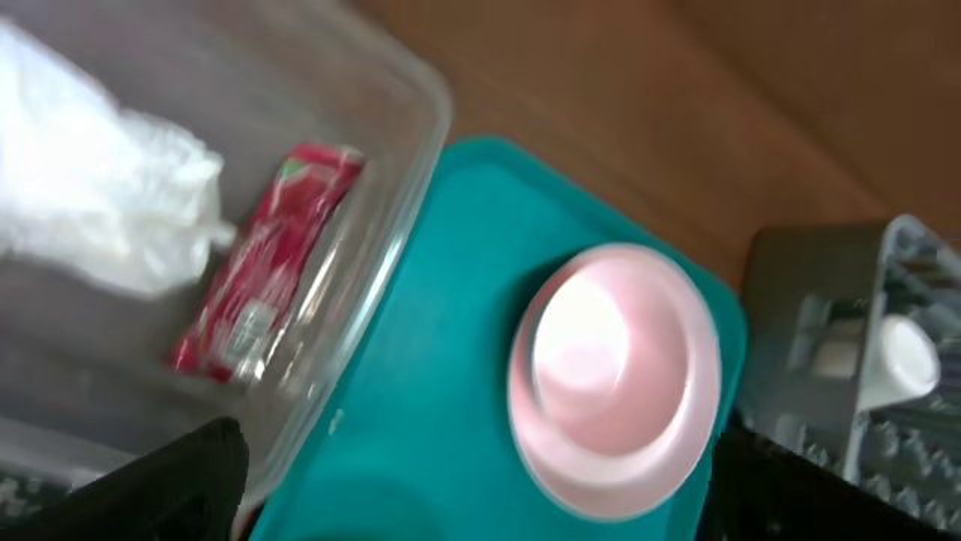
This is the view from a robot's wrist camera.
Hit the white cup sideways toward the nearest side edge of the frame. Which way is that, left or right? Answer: Right
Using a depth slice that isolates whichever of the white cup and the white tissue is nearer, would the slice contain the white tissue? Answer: Yes
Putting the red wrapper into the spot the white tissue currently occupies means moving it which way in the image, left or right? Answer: Left
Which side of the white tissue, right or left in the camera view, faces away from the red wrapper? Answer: Left
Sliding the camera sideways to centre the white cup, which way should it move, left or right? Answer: Right
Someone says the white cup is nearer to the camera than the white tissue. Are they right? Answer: No
